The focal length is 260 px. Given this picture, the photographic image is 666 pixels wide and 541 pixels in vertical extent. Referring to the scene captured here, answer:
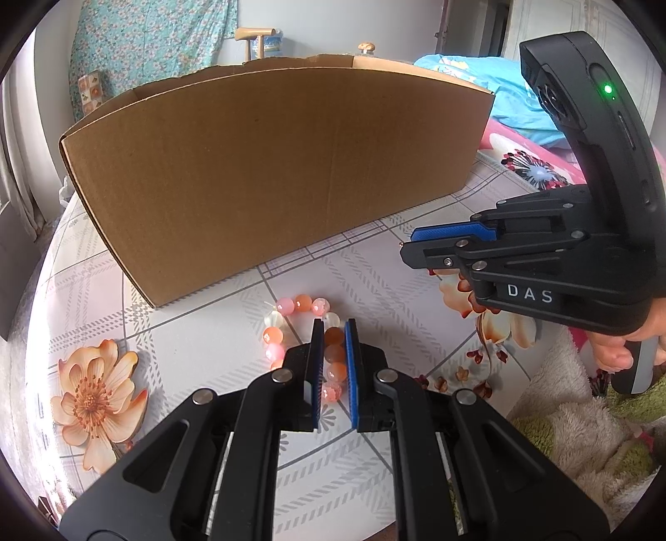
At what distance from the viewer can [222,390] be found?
0.105m

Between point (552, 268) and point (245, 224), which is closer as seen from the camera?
point (552, 268)

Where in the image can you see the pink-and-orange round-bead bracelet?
(291, 328)

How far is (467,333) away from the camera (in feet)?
0.446

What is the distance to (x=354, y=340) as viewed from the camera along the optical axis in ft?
0.330

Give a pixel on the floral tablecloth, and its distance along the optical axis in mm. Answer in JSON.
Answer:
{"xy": [208, 354], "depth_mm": 117}

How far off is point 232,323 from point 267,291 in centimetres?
2.9

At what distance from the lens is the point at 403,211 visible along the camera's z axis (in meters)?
0.209

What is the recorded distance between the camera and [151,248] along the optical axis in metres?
0.102

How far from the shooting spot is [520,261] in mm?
82

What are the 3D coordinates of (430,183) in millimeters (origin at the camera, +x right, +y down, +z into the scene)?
(81, -69, 200)

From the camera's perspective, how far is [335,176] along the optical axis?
0.457 feet

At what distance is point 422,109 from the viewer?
0.432 feet

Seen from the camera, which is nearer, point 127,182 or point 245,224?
point 127,182

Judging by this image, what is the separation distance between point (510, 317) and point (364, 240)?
0.119 metres

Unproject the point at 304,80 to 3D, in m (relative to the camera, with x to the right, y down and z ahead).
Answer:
(-0.013, -0.077, 0.086)

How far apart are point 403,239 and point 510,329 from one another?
0.103m

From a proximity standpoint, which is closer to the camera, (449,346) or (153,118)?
(153,118)

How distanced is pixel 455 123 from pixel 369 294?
0.144 meters
